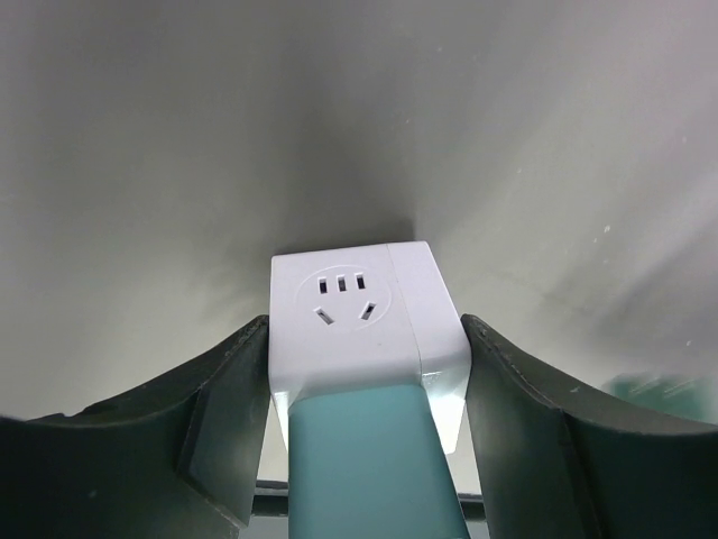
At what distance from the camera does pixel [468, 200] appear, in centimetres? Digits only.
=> 17.1
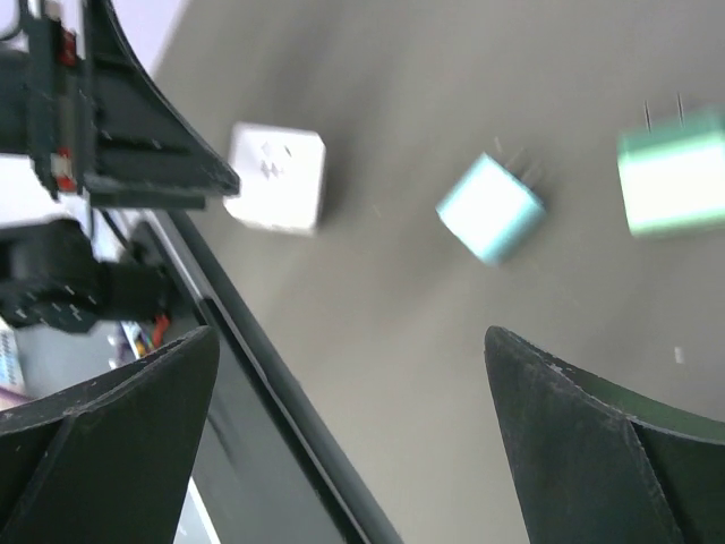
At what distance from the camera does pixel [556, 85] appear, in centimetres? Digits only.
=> 25.2
